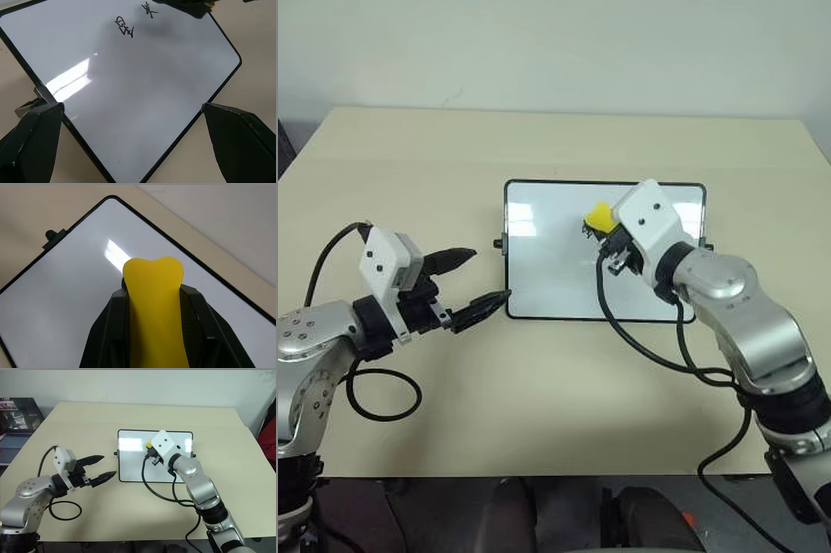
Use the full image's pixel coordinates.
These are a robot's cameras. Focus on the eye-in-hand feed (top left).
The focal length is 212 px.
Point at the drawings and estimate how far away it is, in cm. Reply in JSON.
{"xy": [124, 26], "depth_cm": 23.6}
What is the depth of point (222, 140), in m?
0.087
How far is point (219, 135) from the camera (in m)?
0.090
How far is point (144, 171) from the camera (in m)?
0.195
